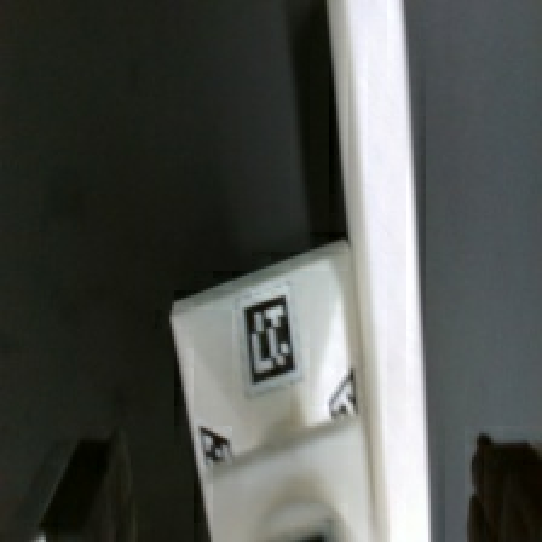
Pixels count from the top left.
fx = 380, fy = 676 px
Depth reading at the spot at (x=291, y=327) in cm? 17.2
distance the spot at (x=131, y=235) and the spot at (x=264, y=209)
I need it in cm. 6.2
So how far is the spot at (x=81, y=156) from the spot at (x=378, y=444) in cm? 15.0
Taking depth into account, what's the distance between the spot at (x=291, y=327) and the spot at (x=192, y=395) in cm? 5.1
